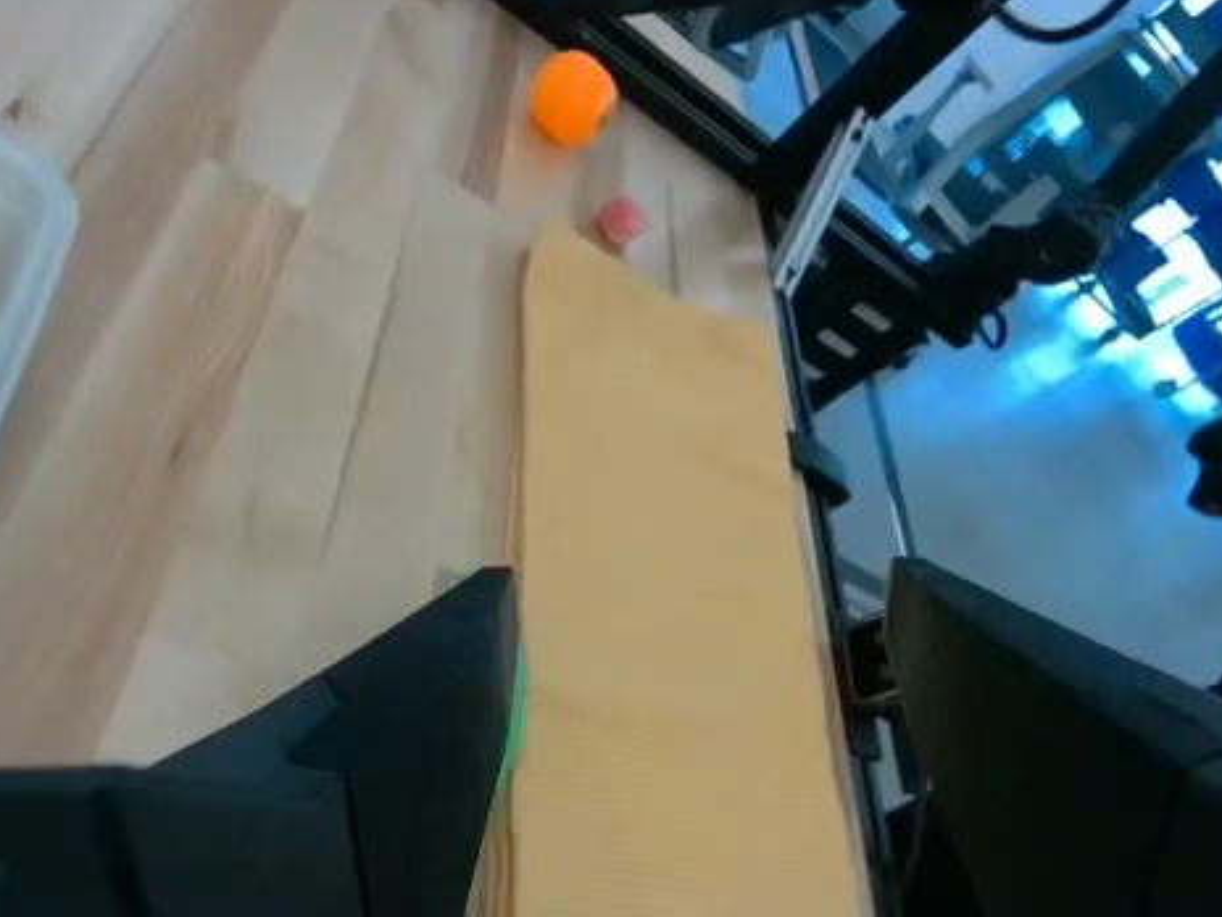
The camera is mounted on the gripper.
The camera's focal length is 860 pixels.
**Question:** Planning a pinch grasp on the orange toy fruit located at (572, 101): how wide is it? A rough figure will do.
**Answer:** Close to 5 cm.

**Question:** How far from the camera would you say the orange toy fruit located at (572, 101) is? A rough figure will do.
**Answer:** That's 52 cm.

